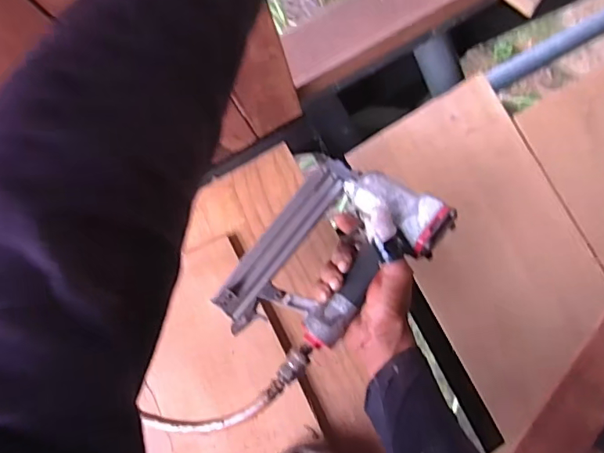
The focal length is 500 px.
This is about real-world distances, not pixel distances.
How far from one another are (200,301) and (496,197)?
0.39 meters

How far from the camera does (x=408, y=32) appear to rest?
2.037ft

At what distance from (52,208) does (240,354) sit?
492 mm

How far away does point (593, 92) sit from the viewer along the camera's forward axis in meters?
0.62

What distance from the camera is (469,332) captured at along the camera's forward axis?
600mm

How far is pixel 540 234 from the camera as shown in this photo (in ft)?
1.99

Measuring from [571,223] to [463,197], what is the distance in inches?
4.97

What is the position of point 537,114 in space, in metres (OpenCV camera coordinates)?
(0.280, -0.131, 0.619)

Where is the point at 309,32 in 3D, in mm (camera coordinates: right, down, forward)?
(8, -222, 600)

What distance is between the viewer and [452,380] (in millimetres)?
745

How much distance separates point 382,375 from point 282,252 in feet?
0.57

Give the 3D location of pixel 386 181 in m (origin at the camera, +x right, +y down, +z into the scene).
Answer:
(0.088, -0.044, 0.532)

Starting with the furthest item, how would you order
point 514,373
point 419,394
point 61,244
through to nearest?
point 514,373 > point 419,394 > point 61,244

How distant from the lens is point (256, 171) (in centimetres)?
65.8

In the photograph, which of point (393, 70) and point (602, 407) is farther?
point (393, 70)

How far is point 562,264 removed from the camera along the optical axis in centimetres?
59.9

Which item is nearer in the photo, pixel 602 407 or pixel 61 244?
pixel 61 244

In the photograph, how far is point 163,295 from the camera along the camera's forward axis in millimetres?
205

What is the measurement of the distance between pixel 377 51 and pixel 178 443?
0.55 meters

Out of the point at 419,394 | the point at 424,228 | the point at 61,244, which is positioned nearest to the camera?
the point at 61,244

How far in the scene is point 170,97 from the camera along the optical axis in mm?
199

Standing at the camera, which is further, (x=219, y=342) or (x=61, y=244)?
(x=219, y=342)

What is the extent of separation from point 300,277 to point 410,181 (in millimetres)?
182
